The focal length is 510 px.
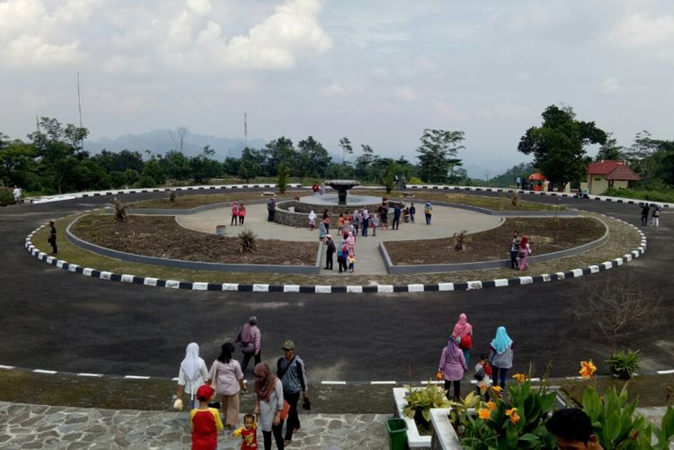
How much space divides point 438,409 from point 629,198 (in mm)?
47112

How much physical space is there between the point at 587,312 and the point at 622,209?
1159 inches

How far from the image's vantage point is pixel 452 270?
18203mm

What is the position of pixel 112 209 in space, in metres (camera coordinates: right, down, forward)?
(-15.58, -1.09, 35.38)

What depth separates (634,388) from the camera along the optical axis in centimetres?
942

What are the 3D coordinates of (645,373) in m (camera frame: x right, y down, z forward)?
(6.14, 2.96, 10.12)

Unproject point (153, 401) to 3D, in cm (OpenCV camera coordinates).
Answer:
(-323, 311, 895)

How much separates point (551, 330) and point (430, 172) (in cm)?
5784

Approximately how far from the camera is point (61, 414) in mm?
8375

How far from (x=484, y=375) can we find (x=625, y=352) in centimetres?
452

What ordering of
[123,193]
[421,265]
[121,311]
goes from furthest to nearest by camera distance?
1. [123,193]
2. [421,265]
3. [121,311]

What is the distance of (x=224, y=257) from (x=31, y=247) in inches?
360

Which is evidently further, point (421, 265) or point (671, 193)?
point (671, 193)

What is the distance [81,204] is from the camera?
1542 inches

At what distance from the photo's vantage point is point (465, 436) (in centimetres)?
617

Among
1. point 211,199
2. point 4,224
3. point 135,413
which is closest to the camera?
point 135,413

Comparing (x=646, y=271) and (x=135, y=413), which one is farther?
(x=646, y=271)

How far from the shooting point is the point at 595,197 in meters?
47.2

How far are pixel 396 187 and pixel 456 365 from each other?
1774 inches

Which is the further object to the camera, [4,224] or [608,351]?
[4,224]

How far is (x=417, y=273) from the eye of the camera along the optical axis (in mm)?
17984

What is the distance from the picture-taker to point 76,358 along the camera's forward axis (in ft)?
35.8

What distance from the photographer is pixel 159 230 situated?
25.4m
